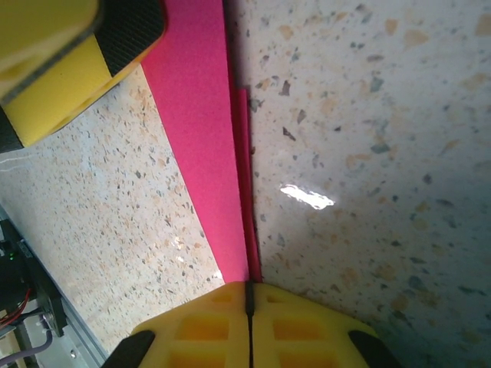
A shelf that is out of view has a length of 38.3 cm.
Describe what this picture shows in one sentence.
A close-up from above shows a gripper's yellow fingers closed on a folded piece of bright pink paper over a pale speckled surface, with another yellow and black gripper part at the top left.
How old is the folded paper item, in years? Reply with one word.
Unknown
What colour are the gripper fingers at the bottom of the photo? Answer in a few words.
Mostly yellow
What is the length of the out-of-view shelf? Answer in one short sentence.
The shelf is 38.3 cm long.
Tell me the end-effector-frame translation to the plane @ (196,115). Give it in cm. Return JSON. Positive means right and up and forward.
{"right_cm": -1.6, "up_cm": 5.2, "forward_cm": 2.1}
